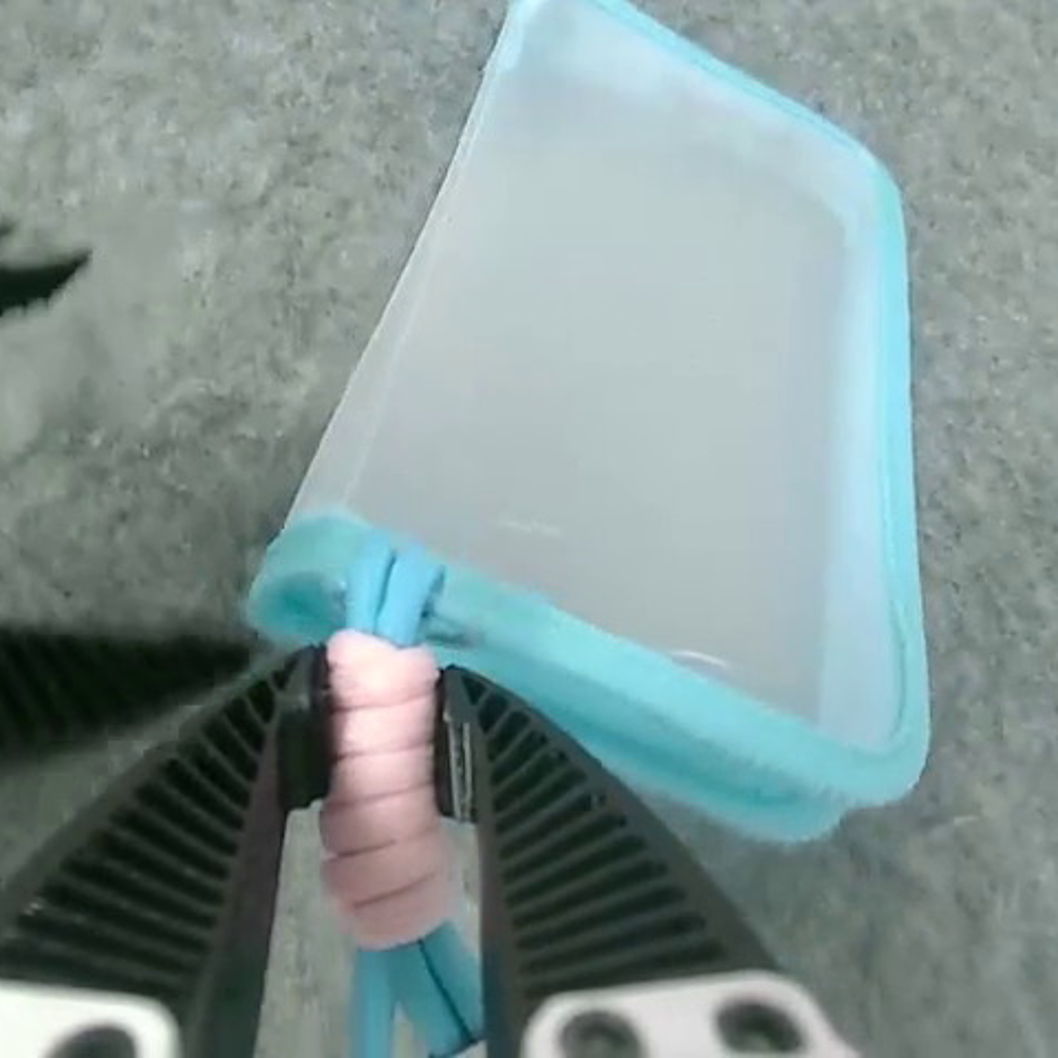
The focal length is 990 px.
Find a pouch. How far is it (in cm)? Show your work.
Position in the image: (668, 441)
Opposite edges: (392, 295), (915, 530)
Apparent size = sqrt((915 - 392)^2 + (530 - 295)^2) = 573 px
Actual size: about 15.7 cm
Distance from the camera = focal length * actual size / apparent size = 990 * 15.7 / 573 = 27.1 cm
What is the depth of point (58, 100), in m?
0.268
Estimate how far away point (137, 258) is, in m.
0.261
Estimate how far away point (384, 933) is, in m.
0.116
